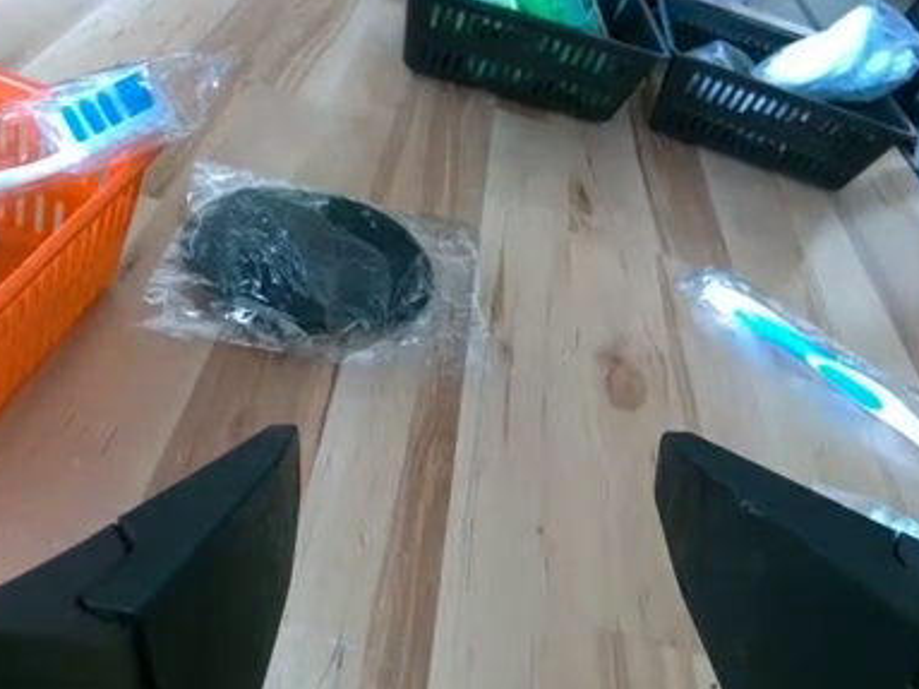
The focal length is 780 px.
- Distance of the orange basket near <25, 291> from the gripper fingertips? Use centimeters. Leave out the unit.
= 14.2
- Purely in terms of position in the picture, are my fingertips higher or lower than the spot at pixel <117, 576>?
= higher
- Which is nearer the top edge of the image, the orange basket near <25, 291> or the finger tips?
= the orange basket near <25, 291>
